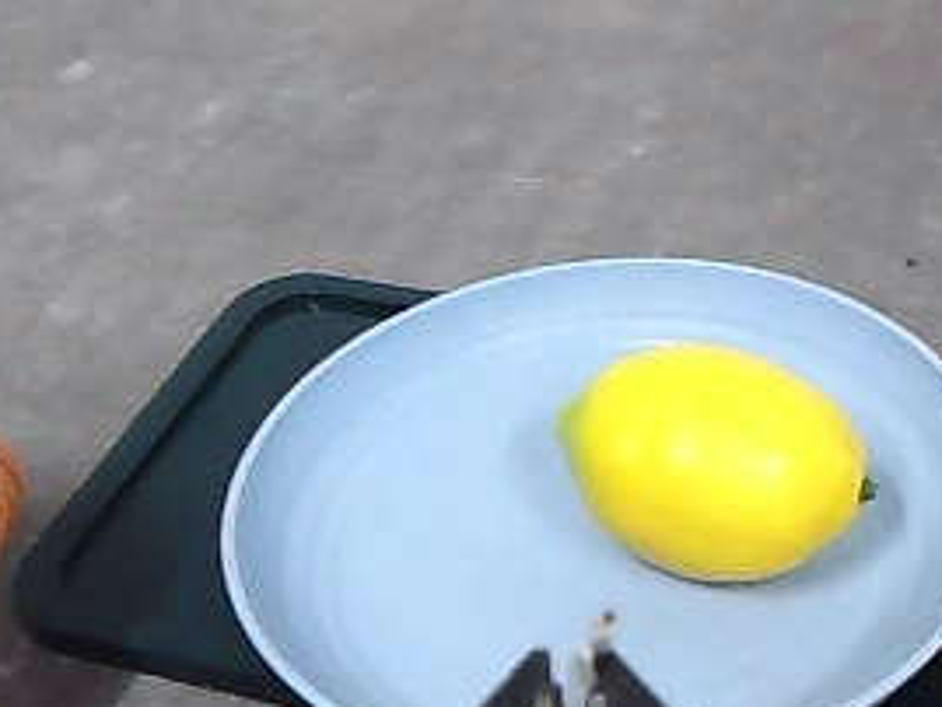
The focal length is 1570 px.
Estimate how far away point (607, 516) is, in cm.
39.8
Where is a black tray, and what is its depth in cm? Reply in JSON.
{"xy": [117, 586], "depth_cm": 43.4}
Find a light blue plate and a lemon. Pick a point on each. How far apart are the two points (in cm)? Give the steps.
Light blue plate: pixel (414, 540), depth ≈ 42.7 cm
Lemon: pixel (719, 460), depth ≈ 37.5 cm
Gap across the image ≈ 8.1 cm
Depth gap = 42.7 − 37.5 = 5.2 cm
Total distance = √(gap across the image² + depth gap²) = √(8.1² + 5.2²) = 9.6 cm
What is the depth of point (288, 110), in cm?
64.5
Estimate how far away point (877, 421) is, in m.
0.434
